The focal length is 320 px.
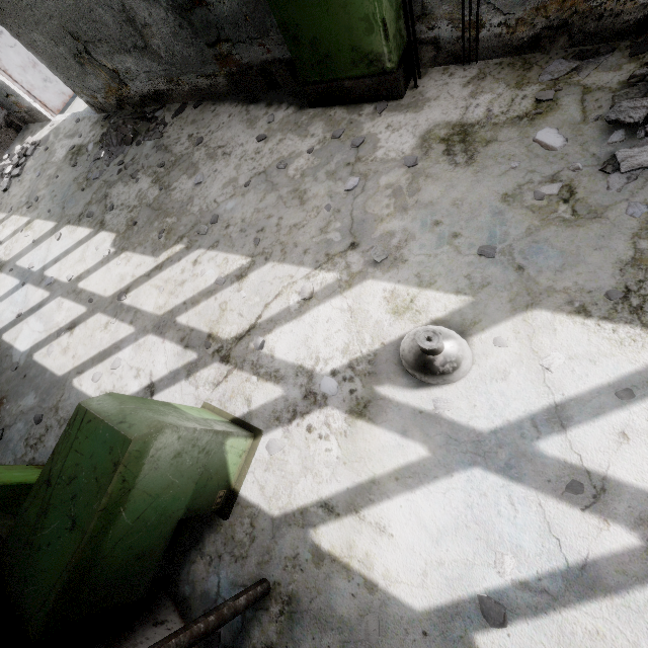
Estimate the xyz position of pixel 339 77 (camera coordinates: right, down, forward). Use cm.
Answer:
(20, -317, 416)

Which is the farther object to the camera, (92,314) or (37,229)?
(37,229)

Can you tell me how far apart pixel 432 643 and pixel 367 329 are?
7.69 ft

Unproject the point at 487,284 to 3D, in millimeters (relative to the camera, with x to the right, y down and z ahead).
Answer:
(1457, -356, 2887)

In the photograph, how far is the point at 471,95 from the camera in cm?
370

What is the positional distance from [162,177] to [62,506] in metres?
5.29

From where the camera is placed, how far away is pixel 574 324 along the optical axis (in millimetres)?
2521

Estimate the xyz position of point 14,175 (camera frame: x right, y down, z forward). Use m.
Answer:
(-8.06, -3.86, 8.44)

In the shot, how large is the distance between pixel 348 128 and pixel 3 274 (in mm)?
7593

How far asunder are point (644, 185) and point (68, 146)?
1078 centimetres

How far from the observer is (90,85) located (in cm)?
696

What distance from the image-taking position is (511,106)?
3.44 metres

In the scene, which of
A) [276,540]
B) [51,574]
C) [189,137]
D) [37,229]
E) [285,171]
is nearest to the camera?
[51,574]

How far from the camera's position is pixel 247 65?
5.05 metres

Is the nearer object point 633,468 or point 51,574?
point 51,574

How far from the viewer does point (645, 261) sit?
2488 millimetres

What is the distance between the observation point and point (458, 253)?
309 centimetres

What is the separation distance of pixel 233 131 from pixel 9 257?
575 cm

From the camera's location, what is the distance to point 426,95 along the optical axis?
3.96 meters

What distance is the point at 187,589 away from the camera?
2953mm

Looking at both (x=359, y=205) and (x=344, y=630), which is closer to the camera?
(x=344, y=630)

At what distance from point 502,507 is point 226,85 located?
699cm

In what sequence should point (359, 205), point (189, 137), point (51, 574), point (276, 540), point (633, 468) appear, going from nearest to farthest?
point (51, 574), point (633, 468), point (276, 540), point (359, 205), point (189, 137)
